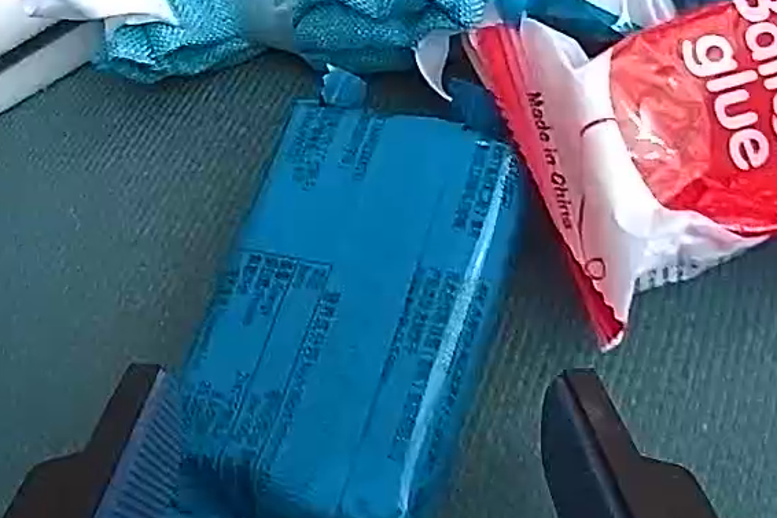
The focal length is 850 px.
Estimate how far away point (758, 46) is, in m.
0.142
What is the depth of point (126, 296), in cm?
17.4
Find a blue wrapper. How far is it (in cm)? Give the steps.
Location: (335, 363)
Opposite edges: (215, 288), (475, 389)
Size in pixels = √((475 − 215)² + (389 − 288)²) = 279 px
Physical size ≈ 4.7 cm
Distance = focal length × physical size / size in pixels = 850 × 4.7 / 279 = 14.3 cm
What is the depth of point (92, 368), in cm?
16.4
